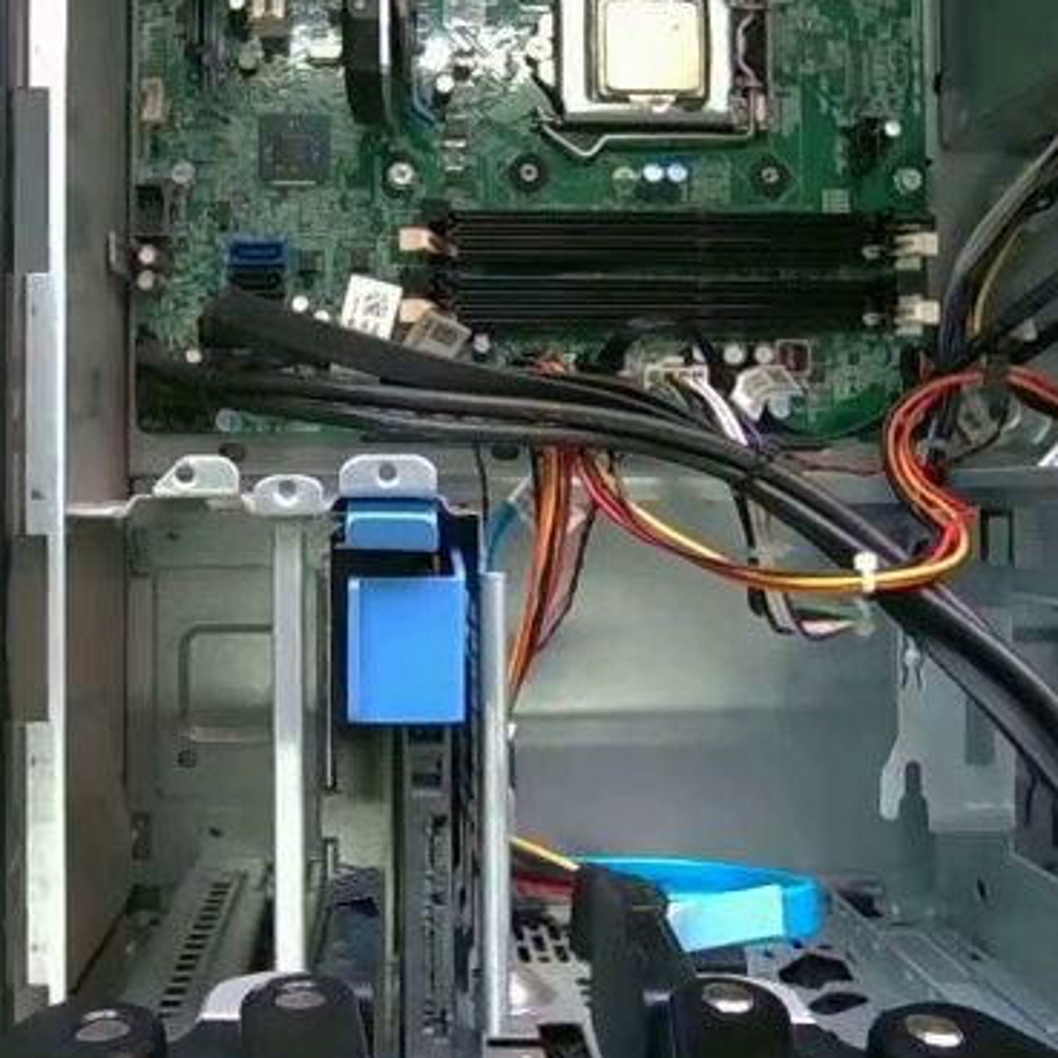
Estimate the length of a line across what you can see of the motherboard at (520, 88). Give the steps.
True size: about 24.5 cm
Edge pixels: (134, 75), (924, 102)
Size in pixels = sqrt((924 - 134)^2 + (102 - 75)^2) = 790 px
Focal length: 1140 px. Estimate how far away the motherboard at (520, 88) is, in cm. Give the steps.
Depth = focal length * true size / size in pixels = 1140 * 24.5 / 790 = 35.4 cm
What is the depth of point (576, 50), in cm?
34.4
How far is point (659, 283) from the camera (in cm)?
34.1
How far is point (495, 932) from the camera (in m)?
0.21
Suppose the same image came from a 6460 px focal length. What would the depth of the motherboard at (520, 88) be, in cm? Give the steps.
Depth = focal length * true size / size in pixels = 6460 * 24.5 / 790 = 200.3 cm
